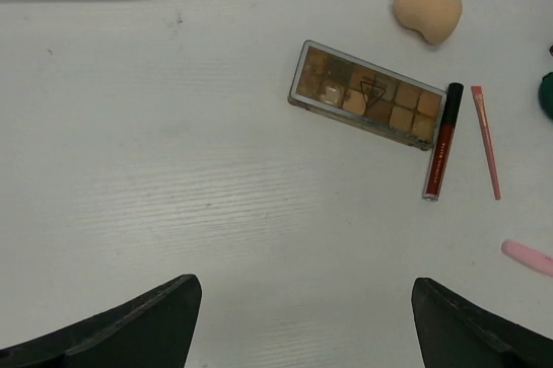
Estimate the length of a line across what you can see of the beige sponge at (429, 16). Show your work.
True size ≈ 5.4 cm
Opposite edges: (393, 8), (457, 22)
Size in the image = √((457 - 393)² + (22 - 8)²) = 66 px
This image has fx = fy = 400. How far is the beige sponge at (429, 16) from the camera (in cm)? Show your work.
Depth = focal length × true size / size in the image = 400 × 5.4 / 66 = 32.7 cm
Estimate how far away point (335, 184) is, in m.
0.325
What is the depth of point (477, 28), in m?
0.355
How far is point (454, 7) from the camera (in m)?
0.315
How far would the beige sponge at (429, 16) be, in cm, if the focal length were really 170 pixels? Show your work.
Depth = focal length × true size / size in the image = 170 × 5.4 / 66 = 13.9 cm
